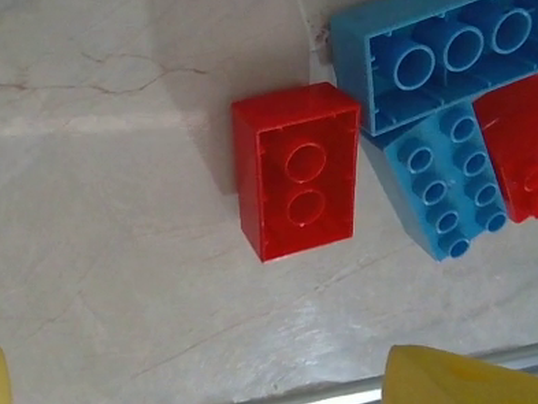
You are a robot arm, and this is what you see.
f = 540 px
**Rotate the picture so its right edge becomes the top. Is the red lego at column 296, row 134 now below or above the blue brick at column 426, row 48?**
Below.

**If an outpainting tool extended the scene outward past the blue brick at column 426, row 48, away from the red lego at column 296, row 134, which border would grow, left or right?**
Right.

